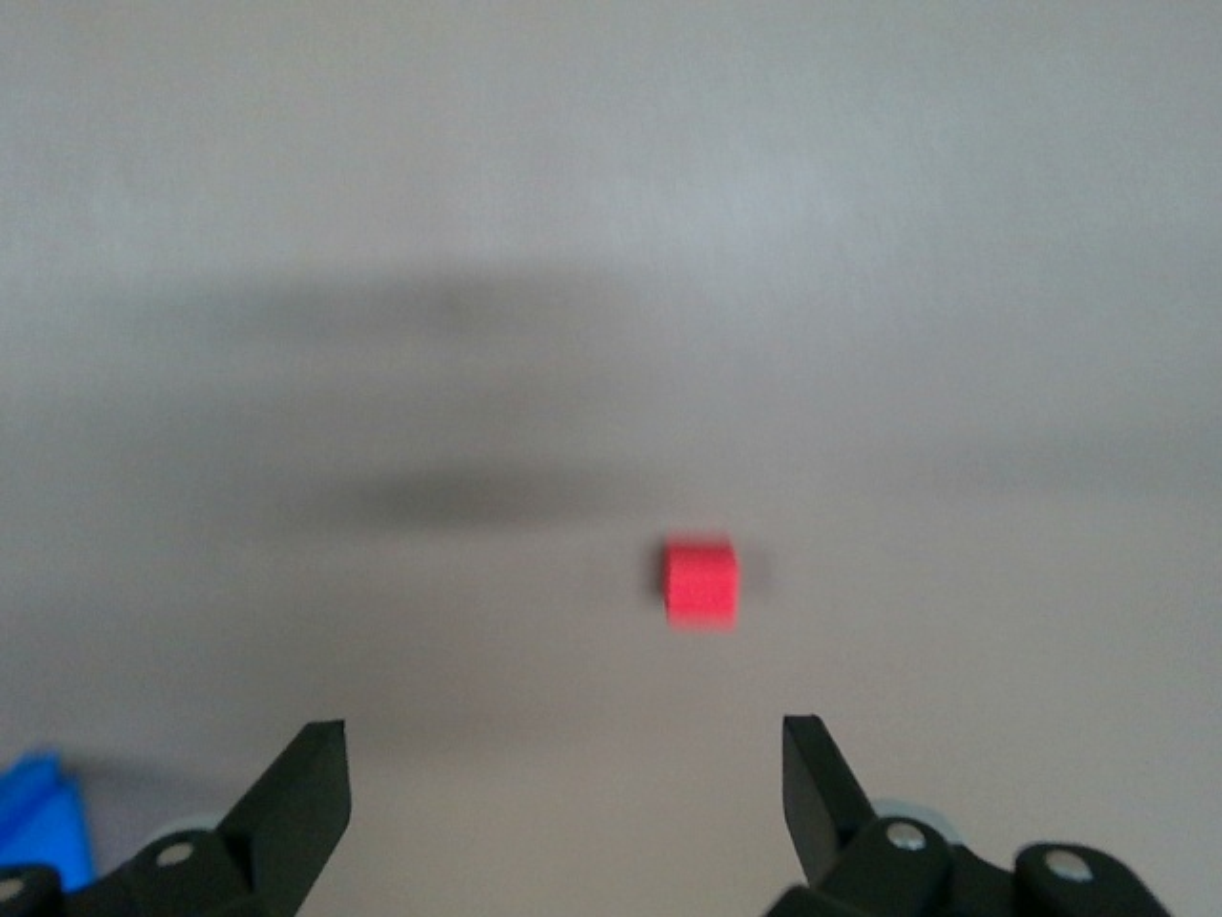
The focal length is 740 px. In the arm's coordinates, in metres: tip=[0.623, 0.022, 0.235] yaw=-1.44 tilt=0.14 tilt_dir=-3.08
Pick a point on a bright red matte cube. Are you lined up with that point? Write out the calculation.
Bright red matte cube: at (701, 564)
Spot straight below the gripper: (594, 460)
Gap right in the image ≈ 0.055 m
Gap up in the image ≈ -0.051 m
Image right, in the arm's axes = (cos(yaw), sin(yaw)) = (cos(-1.44), sin(-1.44)) = (0.130, -0.991)
Image up, in the arm's axes = (-sin(yaw), cos(yaw)) = (0.991, 0.130)
Move = gap right × image right + gap up × image up = 0.055 × (0.130, -0.991) + (-0.051) × (0.991, 0.130) = (-0.043, -0.061) m
New position = tip + move = (0.623, 0.022) + (-0.043, -0.061) = (0.580, -0.039) m
Length of the move = √((-0.043)² + (-0.061)²) = 0.075 m
Lined up (within 0.02 m)? 0.075 ≥ 0.02, so no
